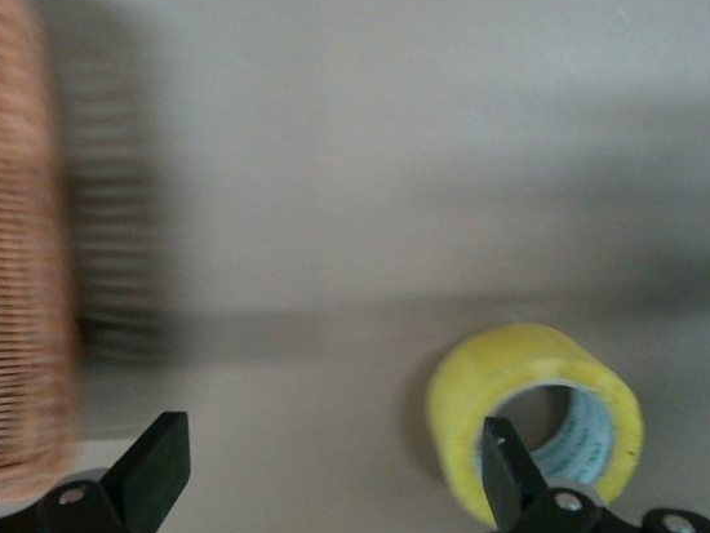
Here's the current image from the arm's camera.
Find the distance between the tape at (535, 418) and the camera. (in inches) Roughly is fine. Around 12 in.
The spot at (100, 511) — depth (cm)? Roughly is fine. Around 10 cm.
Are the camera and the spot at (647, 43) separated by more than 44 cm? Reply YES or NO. NO.
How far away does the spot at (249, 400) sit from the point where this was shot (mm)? Around 303 mm.
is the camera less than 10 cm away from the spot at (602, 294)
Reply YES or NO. NO.
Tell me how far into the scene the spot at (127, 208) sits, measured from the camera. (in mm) Around 269 mm.
